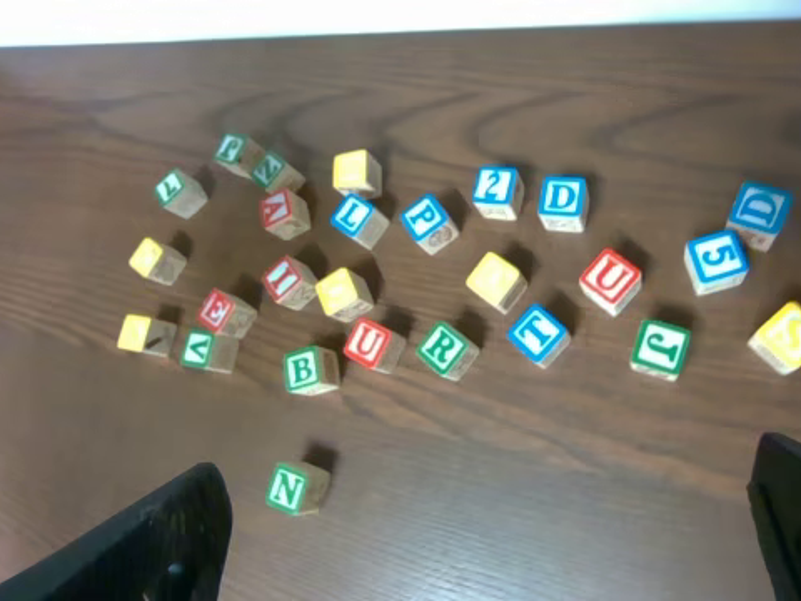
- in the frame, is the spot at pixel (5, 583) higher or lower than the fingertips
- lower
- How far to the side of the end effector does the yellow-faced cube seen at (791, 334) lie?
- right: 0.187 meters
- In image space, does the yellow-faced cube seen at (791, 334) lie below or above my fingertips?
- above
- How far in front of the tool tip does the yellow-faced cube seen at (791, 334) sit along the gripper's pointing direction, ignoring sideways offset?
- roughly 0.210 meters
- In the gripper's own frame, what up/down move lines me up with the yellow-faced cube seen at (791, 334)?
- down: 0.081 meters
